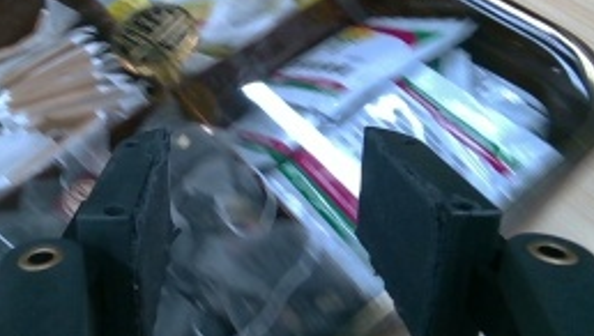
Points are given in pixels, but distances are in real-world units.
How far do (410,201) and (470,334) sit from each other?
0.86 inches

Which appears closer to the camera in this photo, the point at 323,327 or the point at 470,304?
the point at 470,304

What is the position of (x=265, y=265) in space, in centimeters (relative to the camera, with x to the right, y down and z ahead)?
(-1.1, 3.1, 16.3)

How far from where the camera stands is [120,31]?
0.595ft

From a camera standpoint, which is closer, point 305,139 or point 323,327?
point 323,327

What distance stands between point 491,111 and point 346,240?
0.073 m

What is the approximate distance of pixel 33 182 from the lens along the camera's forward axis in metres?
0.184

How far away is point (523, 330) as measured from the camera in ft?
0.222

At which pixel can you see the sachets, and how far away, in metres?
(383,67), 0.206 metres

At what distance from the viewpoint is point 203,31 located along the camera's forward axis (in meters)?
0.234

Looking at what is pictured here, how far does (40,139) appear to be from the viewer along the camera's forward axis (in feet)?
0.637

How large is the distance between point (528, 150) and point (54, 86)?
0.651 feet

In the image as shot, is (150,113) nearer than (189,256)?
No

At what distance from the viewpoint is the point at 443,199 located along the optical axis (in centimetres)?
7.9

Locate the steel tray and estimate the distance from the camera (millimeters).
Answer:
[583,102], 192 millimeters

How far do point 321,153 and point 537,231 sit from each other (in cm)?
10.3

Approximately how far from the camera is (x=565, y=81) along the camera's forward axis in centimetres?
20.4

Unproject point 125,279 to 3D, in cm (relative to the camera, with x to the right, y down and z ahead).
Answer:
(-2.5, 1.6, 7.2)

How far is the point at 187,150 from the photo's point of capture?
18.4cm
